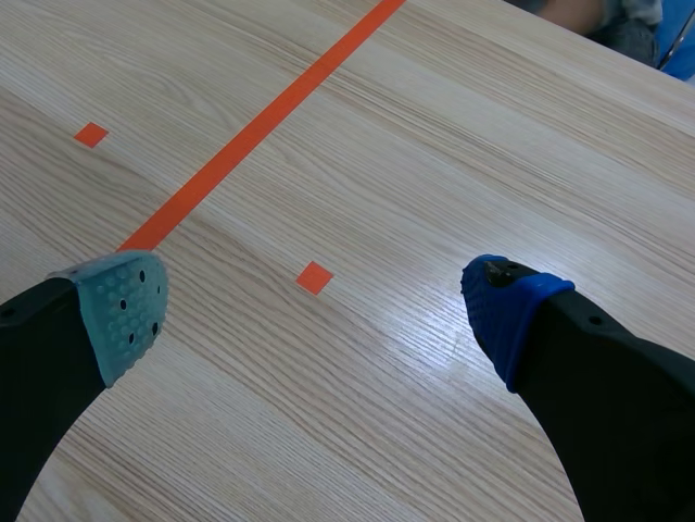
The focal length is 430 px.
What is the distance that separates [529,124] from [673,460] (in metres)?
0.406

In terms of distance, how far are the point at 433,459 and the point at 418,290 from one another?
11.5 cm

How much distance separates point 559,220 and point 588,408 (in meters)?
0.322

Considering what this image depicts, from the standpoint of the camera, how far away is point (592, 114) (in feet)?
1.404

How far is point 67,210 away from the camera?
0.311 m

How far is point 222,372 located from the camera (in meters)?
0.274

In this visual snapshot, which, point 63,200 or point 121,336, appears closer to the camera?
point 121,336

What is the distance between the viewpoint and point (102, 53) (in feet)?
1.267

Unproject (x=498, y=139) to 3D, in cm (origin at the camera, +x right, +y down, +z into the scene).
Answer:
(13.6, -11.2, 39.8)

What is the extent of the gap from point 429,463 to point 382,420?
3.9 centimetres

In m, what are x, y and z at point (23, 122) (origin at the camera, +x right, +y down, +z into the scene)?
(-0.270, -0.111, 0.341)

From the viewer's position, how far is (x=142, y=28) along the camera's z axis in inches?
16.01

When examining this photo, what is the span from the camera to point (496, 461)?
270mm

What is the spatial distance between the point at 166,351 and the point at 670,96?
0.551 m

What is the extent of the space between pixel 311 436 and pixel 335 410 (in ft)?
0.071

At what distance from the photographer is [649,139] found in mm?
421

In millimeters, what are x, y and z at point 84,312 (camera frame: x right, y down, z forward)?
(-57, 11, 88)

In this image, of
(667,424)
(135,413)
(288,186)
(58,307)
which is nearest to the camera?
(667,424)

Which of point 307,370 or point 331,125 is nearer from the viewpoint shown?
point 307,370

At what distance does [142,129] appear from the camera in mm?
353

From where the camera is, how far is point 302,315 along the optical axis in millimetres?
298

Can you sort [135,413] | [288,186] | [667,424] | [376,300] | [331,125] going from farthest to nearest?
[331,125] > [288,186] > [376,300] > [135,413] > [667,424]

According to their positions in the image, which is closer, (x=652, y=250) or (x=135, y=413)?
(x=135, y=413)
